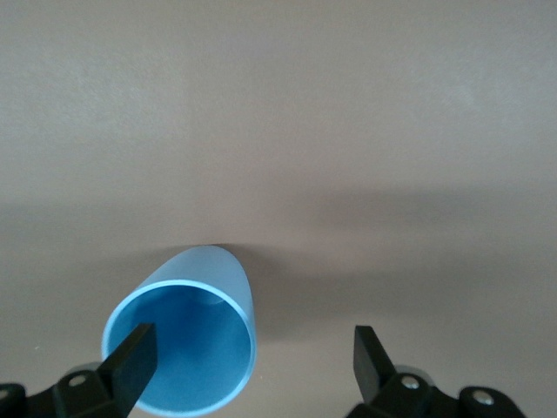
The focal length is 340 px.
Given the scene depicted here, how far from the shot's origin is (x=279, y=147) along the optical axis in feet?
0.840

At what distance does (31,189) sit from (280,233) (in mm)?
195

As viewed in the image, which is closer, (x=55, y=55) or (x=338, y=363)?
(x=55, y=55)

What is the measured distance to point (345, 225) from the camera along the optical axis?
268 millimetres

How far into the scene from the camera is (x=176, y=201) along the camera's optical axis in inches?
10.29

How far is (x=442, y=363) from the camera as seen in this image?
0.962 ft

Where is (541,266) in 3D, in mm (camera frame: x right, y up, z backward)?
(219, -47, -280)

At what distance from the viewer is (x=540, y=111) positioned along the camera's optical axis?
0.257 metres

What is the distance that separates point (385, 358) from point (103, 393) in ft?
0.305

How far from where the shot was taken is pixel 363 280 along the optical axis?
27.7 centimetres

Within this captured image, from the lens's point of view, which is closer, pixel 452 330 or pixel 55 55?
pixel 55 55

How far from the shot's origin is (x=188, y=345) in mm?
230

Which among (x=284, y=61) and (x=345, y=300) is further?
(x=345, y=300)

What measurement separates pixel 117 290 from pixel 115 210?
67 mm

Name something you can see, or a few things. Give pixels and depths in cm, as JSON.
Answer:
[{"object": "cup", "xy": [184, 349], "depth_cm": 22.5}]

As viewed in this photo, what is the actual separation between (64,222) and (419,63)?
29.7 cm

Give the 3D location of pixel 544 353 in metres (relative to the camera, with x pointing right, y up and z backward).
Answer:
(0.232, -0.126, -0.294)

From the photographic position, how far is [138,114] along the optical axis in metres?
0.249
